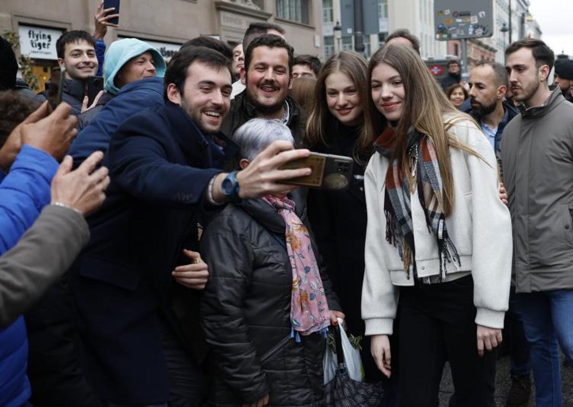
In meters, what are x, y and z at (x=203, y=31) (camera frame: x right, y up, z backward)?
(-2.32, 4.81, -19.41)

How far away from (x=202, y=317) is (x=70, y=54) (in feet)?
11.4

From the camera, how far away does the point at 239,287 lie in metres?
2.93

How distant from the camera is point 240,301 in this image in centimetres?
296

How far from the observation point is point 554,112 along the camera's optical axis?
155 inches

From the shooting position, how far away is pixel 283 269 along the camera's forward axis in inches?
120

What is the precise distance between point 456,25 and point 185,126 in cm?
1346

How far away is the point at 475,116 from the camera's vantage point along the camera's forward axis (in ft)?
18.7

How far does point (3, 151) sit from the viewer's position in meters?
2.13

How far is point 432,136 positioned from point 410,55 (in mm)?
441

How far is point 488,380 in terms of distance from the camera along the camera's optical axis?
3.19m

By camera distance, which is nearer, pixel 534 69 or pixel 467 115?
pixel 467 115

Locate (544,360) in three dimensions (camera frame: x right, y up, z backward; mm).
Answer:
(1516, -923, -4074)

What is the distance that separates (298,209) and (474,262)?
2.89 feet

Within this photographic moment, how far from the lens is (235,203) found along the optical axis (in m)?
2.04

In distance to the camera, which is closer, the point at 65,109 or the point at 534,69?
the point at 65,109

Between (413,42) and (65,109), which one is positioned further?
(413,42)

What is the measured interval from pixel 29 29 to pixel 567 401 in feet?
39.7

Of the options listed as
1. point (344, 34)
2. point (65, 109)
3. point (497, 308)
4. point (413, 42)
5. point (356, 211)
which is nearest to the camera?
point (65, 109)

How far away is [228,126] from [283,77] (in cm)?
43

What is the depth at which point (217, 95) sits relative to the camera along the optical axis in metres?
2.73

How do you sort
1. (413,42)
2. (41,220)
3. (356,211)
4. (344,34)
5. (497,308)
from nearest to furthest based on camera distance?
1. (41,220)
2. (497,308)
3. (356,211)
4. (413,42)
5. (344,34)

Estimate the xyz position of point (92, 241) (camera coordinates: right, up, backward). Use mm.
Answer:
(-707, -137, -2527)
